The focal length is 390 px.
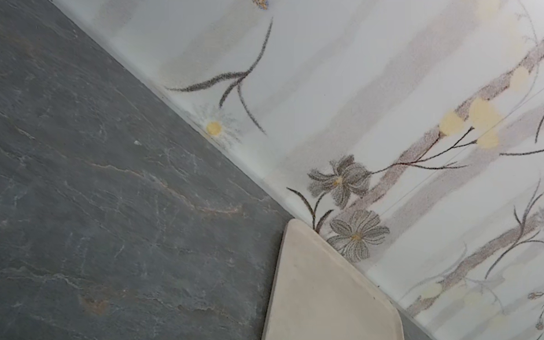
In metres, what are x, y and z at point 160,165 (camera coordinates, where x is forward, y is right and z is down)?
(0.479, -0.113, -0.004)

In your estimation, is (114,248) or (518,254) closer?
(114,248)

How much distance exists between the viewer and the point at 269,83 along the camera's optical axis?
1.870 ft

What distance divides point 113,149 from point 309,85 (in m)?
0.256

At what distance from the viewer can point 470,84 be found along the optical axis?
0.525m

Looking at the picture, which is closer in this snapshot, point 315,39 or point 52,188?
point 52,188

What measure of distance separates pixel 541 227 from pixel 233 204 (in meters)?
0.554

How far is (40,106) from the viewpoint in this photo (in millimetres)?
418

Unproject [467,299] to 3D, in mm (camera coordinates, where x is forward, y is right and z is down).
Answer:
(718, 398, 250)

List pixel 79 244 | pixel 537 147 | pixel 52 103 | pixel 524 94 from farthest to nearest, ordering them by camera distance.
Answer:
pixel 537 147 > pixel 524 94 > pixel 52 103 > pixel 79 244

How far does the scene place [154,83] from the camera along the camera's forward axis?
23.28 inches

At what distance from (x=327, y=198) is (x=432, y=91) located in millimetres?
235

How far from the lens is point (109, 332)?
331 mm

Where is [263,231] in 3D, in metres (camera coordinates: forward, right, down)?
(0.534, -0.005, 0.076)

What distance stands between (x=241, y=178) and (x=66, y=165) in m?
0.218

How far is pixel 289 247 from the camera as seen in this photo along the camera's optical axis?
1.773 feet

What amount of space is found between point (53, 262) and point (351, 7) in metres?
0.406

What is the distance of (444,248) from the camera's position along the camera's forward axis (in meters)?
0.667

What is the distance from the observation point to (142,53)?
1.893 feet

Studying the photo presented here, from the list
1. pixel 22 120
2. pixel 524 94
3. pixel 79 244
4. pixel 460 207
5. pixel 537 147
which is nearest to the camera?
pixel 79 244

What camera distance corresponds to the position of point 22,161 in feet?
1.224

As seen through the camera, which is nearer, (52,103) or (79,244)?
(79,244)

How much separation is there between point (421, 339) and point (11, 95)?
0.661 metres
